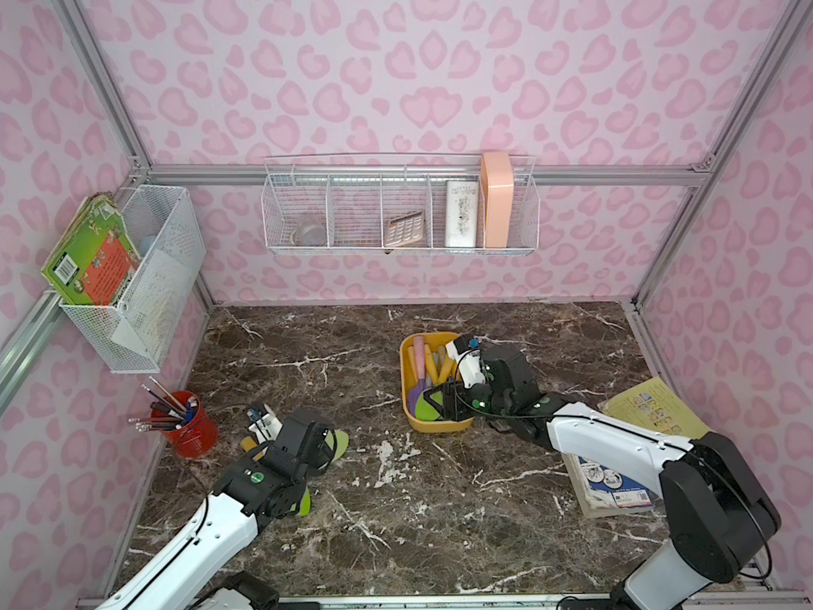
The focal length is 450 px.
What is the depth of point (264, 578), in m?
0.805
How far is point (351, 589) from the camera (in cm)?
79.5
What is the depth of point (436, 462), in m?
0.938
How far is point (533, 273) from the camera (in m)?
1.213
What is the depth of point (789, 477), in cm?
82.1
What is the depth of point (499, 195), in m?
0.839
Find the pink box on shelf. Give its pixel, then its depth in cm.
(499, 178), 82.8 cm
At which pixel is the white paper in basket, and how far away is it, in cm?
(157, 281), 87.1 cm
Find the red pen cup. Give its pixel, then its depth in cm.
(191, 430), 89.1 cm
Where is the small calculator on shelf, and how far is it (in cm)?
(408, 228), 96.0 cm
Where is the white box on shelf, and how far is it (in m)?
(461, 197), 0.936 m
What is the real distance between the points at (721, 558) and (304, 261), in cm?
101.9
